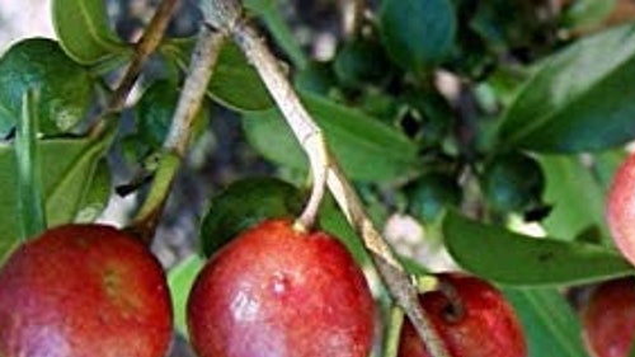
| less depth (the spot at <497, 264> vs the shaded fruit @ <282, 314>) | the shaded fruit @ <282, 314> |
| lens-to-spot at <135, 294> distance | 15.1 in |
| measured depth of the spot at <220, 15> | 16.9 in |
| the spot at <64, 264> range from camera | 14.9 in |
